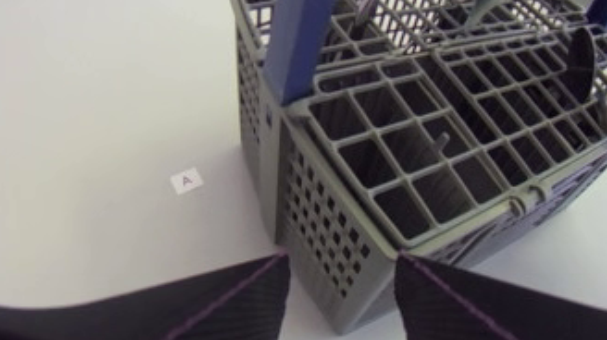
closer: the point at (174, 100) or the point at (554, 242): The point at (554, 242)
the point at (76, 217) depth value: 0.237m
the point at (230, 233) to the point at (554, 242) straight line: 0.220m
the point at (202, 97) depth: 0.301m
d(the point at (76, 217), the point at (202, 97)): 0.126m
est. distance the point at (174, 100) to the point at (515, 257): 0.263m
